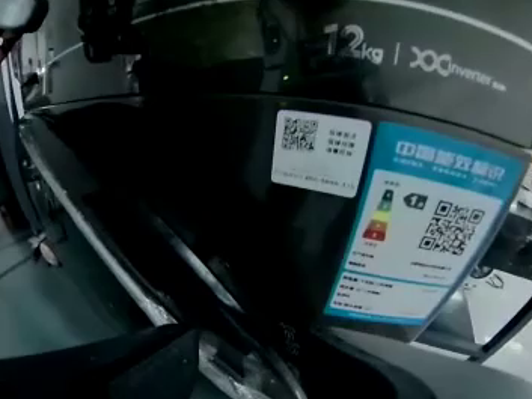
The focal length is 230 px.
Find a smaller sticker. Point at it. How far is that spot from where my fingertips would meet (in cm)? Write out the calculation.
Where the fingertips would meet: at (242, 322), depth ≈ 10.7 cm
Smaller sticker: at (320, 152), depth ≈ 8.8 cm
Ahead = object depth − fingertip depth = 8.8 − 10.7 = -1.9 cm
Right of the fingertips ≈ 3.3 cm
Down from the fingertips ≈ -7.9 cm
Distance = √(ahead² + right² + down²) = √((-1.9)² + 3.3² + (-7.9)²) = 8.8 cm
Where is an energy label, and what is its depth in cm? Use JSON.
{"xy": [425, 225], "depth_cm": 8.5}
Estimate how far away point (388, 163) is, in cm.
8.1
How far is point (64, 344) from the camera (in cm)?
57.6
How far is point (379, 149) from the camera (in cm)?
8.0
